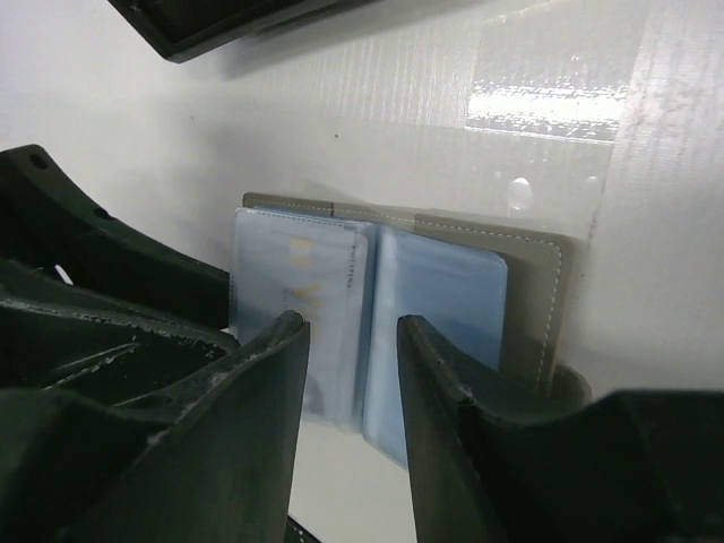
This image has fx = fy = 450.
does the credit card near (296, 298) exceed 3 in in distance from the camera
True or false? True.
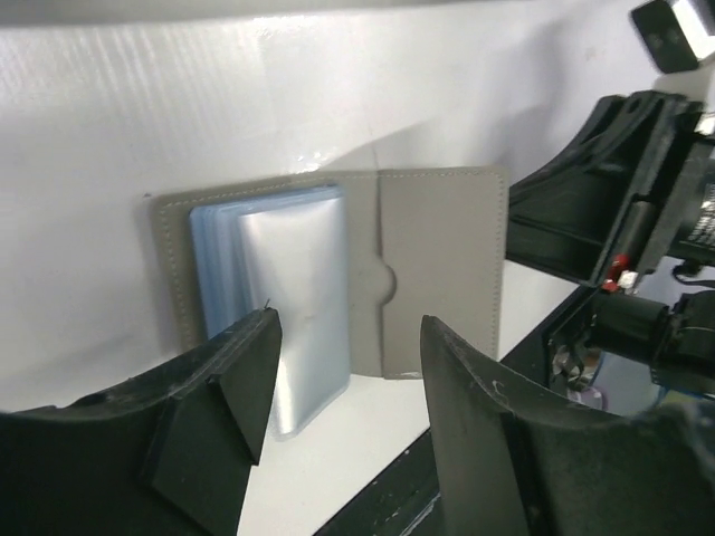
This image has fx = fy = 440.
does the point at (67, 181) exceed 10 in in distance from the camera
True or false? False.
